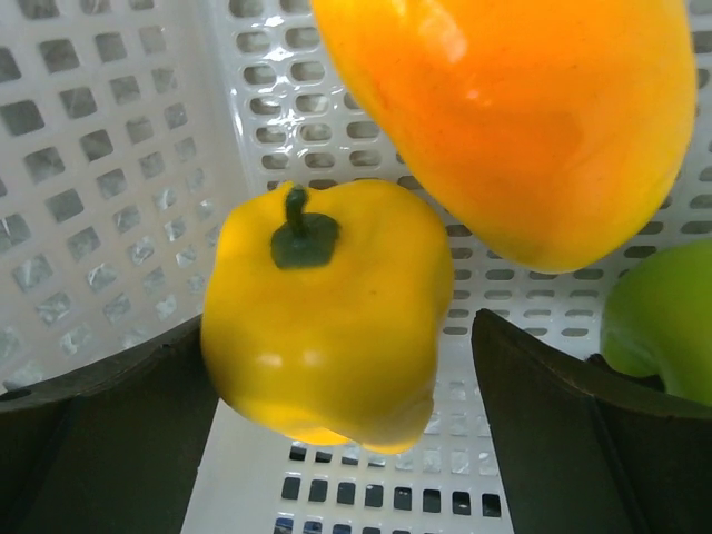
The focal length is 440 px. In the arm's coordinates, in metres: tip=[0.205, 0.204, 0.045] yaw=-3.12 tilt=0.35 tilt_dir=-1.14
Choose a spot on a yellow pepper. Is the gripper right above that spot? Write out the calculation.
Yellow pepper: at (328, 306)
Where the gripper would land: (349, 319)
Error right in the picture ≈ 0.002 m
Error up in the picture ≈ 0.029 m
Picture right, in the arm's axes = (cos(yaw), sin(yaw)) = (cos(-3.12), sin(-3.12)) = (-1.000, -0.022)
Picture up, in the arm's axes = (-sin(yaw), cos(yaw)) = (0.022, -1.000)
Move = error right * picture right + error up * picture up = 0.002 * (-1.000, -0.022) + 0.029 * (0.022, -1.000) = (-0.001, -0.029) m
Target = tip + move = (0.205, 0.204) + (-0.001, -0.029) = (0.204, 0.175) m
Length of the move = sqrt((-0.001)^2 + (-0.029)^2) = 0.029 m
Lined up (within 0.02 m)? 0.029 >= 0.02, so no
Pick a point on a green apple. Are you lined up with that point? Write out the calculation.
Green apple: at (663, 324)
Where the gripper would land: (349, 319)
Error right in the picture ≈ 0.086 m
Error up in the picture ≈ 0.022 m
Picture right, in the arm's axes = (cos(yaw), sin(yaw)) = (cos(-3.12), sin(-3.12)) = (-1.000, -0.022)
Picture up, in the arm's axes = (-sin(yaw), cos(yaw)) = (0.022, -1.000)
Move = error right * picture right + error up * picture up = 0.086 * (-1.000, -0.022) + 0.022 * (0.022, -1.000) = (-0.086, -0.024) m
Target = tip + move = (0.205, 0.204) + (-0.086, -0.024) = (0.119, 0.180) m
Length of the move = sqrt((-0.086)^2 + (-0.024)^2) = 0.089 m
Lined up (within 0.02 m)? 0.089 >= 0.02, so no
